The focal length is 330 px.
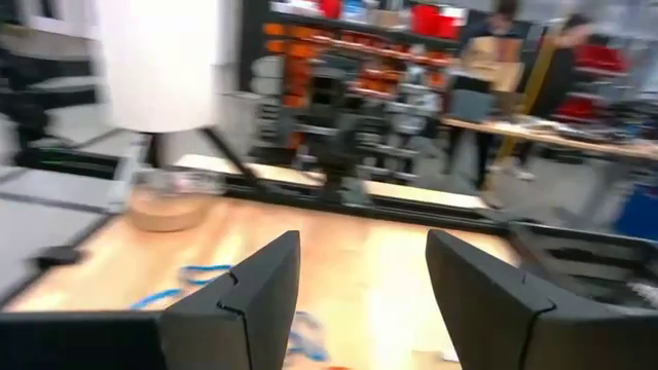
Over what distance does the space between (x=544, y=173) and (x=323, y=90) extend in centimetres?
418.0

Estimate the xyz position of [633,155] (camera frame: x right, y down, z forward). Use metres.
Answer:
(1.976, -0.204, 2.135)

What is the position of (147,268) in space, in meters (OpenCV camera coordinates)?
(-0.256, 0.114, 0.460)

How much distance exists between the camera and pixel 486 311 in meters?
0.072

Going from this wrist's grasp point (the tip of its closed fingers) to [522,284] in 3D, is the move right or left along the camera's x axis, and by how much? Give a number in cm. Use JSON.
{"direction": "right", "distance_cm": 2.9}

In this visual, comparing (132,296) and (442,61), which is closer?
(132,296)

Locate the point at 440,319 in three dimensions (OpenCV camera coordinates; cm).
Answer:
(15.2, 18.3, 45.8)

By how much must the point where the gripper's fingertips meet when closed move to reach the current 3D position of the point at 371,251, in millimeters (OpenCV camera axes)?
(61, 93, 469)

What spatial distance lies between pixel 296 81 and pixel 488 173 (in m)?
1.812

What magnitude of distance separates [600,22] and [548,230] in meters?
5.190

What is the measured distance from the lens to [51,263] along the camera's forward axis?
43.9 centimetres

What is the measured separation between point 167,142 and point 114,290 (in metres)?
0.249

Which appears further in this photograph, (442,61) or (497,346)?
(442,61)

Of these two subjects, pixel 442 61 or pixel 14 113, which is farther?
pixel 442 61

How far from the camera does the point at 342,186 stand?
691mm

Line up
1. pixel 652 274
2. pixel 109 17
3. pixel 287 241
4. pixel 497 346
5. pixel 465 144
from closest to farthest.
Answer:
pixel 497 346
pixel 287 241
pixel 652 274
pixel 109 17
pixel 465 144

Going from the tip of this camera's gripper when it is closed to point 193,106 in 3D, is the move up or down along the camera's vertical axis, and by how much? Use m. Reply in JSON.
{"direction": "up", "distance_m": 0.135}

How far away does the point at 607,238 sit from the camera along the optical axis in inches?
13.12

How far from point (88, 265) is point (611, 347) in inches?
21.73

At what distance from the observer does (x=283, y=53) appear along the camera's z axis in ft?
8.313

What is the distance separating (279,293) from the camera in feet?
0.258

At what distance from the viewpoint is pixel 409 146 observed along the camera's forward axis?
229.9 cm

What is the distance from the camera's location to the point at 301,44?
243.0 cm

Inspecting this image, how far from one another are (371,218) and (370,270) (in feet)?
0.556

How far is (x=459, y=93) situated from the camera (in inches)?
81.04

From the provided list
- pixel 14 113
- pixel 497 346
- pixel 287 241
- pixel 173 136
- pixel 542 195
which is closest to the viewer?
pixel 497 346

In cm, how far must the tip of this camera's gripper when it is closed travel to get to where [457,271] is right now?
3.3
